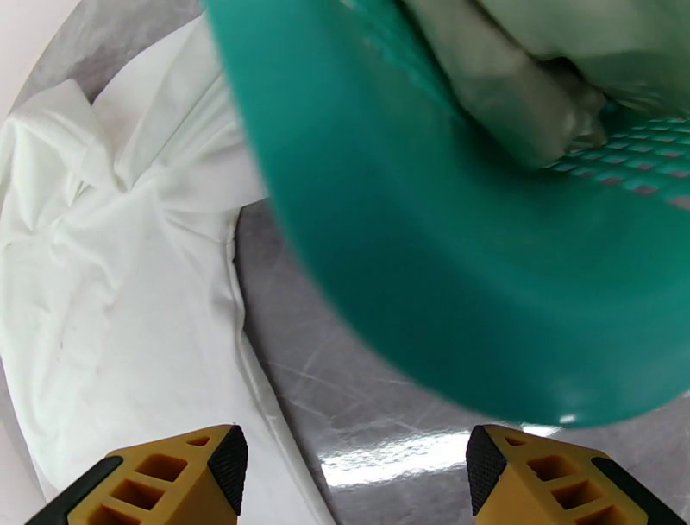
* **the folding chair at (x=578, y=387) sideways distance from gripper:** Not in view.
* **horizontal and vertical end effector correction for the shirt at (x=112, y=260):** Left: 148 millimetres; up: 4 millimetres.
